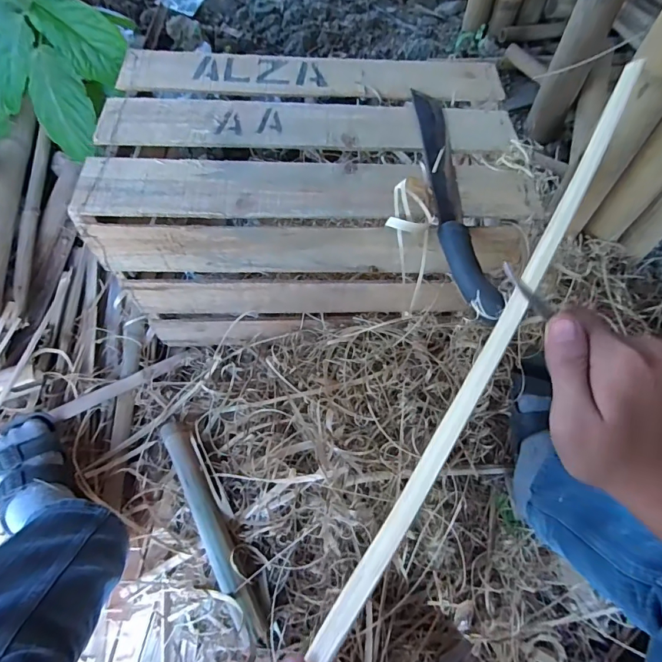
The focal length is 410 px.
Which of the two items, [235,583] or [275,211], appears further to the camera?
[235,583]

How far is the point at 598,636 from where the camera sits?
607 mm

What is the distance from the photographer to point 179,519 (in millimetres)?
683

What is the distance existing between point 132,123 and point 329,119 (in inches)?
10.77

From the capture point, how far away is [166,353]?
831 mm

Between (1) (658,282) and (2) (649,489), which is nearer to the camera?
(2) (649,489)

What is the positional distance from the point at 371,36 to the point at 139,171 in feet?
3.78

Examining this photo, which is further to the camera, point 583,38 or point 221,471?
point 583,38

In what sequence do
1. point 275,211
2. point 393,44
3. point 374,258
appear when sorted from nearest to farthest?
point 275,211 → point 374,258 → point 393,44

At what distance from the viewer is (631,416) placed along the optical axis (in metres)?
0.21

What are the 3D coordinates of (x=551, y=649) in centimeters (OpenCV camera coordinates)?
(31.9, 46.0, 59.3)

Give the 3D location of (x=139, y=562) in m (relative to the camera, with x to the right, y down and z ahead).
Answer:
(-0.300, 0.363, 0.643)

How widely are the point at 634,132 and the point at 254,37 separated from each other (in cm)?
113.9

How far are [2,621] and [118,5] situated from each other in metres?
1.66

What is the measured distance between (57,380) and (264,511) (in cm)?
46.0

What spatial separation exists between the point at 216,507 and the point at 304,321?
13.33 inches

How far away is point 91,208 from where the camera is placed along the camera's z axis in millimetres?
499

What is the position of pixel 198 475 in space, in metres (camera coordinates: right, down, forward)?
(-0.218, 0.238, 0.675)

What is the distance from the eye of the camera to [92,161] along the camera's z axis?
53.0cm

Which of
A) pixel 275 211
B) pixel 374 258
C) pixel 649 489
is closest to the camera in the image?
pixel 649 489

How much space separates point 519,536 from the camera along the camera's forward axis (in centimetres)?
64.7

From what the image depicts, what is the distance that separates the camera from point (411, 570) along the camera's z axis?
25.04 inches

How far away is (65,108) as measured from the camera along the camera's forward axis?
844 mm
